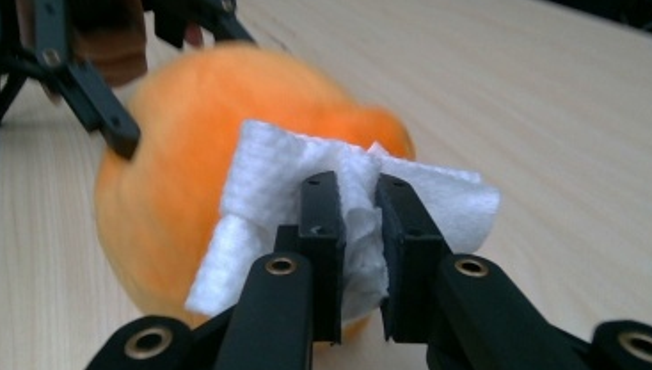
[request] What's the depth of the plush toy at (178, 159) in this frame?
Options: 45 centimetres | 13 centimetres | 25 centimetres
[reply] 13 centimetres
[request] Which of the spot at pixel (68, 118) and the folded white wipe at (276, 185) is the camera farther from?
Options: the folded white wipe at (276, 185) | the spot at pixel (68, 118)
[reply] the spot at pixel (68, 118)
[request] distance from camera to the spot at pixel (548, 235)?
Options: 22 centimetres | 5 centimetres | 2 centimetres | 10 centimetres
[reply] 22 centimetres
[request] Need depth of the spot at pixel (340, 176) from the camera.
Options: 18 centimetres | 10 centimetres
[reply] 10 centimetres
[request] How far from the plush toy at (178, 159) is the folded white wipe at (276, 185)?
Options: 8 centimetres | 6 centimetres
[reply] 6 centimetres
[request] Do you think the spot at pixel (345, 47) or the spot at pixel (373, 342) is closer to the camera?
Options: the spot at pixel (373, 342) | the spot at pixel (345, 47)
[reply] the spot at pixel (373, 342)
